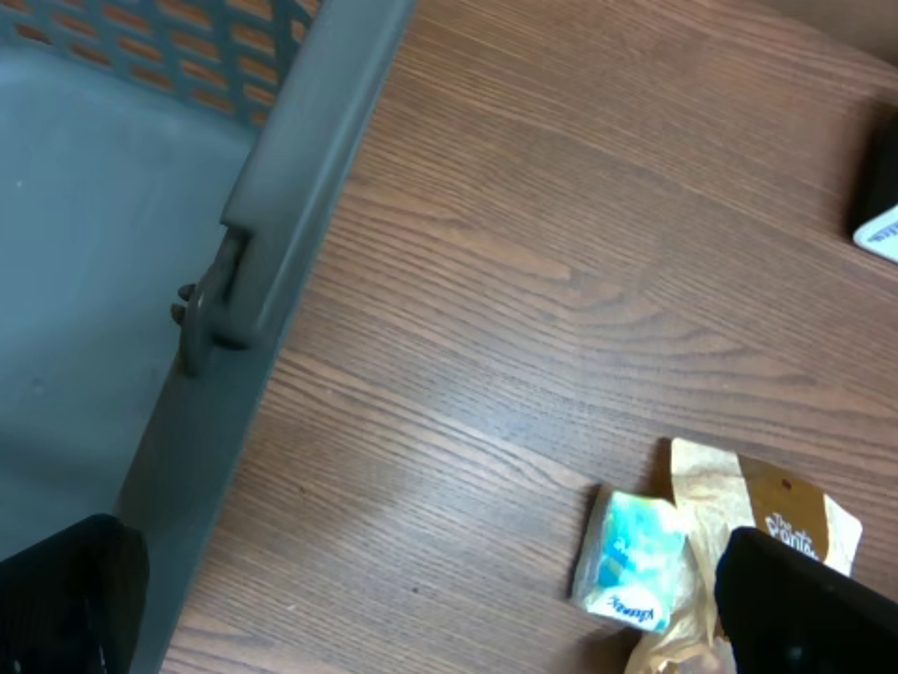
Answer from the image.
how far left or right do the fingers have to go to be in line with the grey basket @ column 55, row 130
I need it in centimeters. Answer in JSON. Positive means left. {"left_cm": 21.4}
Please report the distance between the fingertips and the teal packet. I need it in centimeters. Answer in JSON. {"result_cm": 29.8}
Would the grey basket remain out ahead of the end effector after it moves 13 cm forward? Answer in JSON. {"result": true}
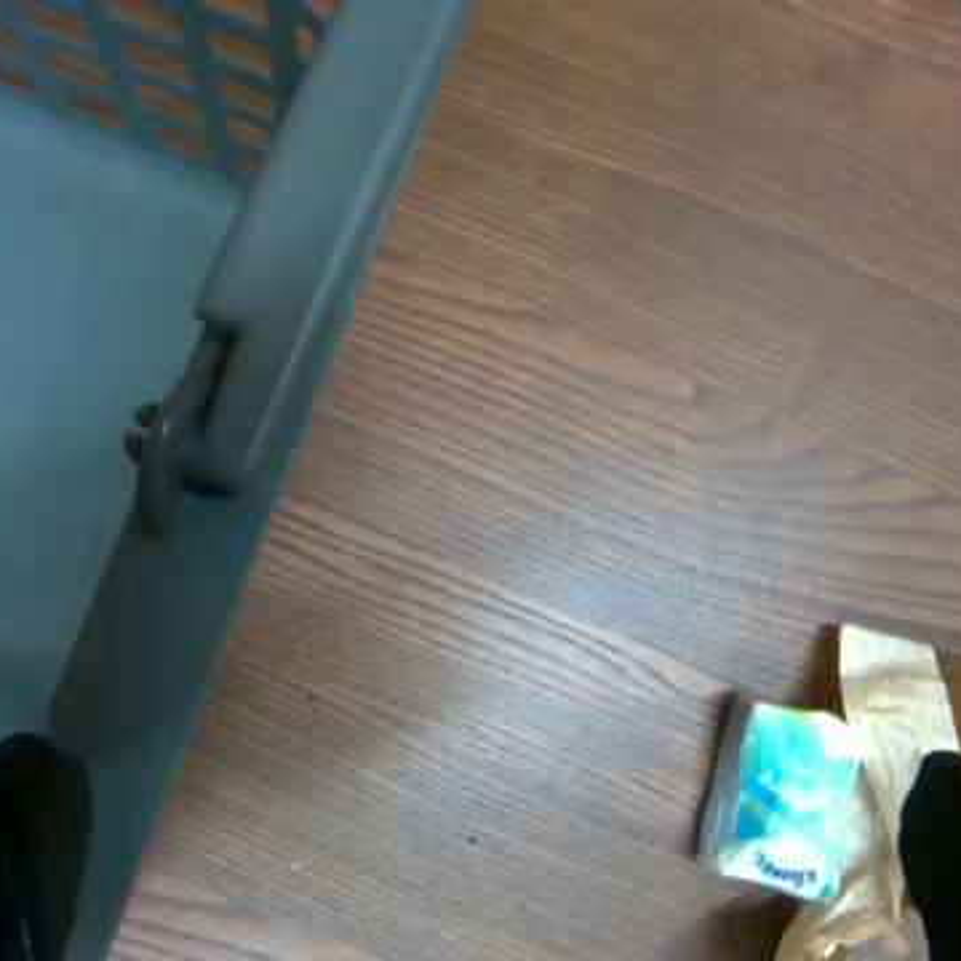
how far left or right do the fingers have to go to be in line with the grey basket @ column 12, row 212
I need it in centimeters. Answer in JSON. Positive means left. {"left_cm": 19.3}
Please report the distance between the fingertips and the teal packet. I need it in centimeters. Answer in JSON. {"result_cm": 29.8}
Would the grey basket remain out ahead of the end effector after it moves 70 cm forward? Answer in JSON. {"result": false}
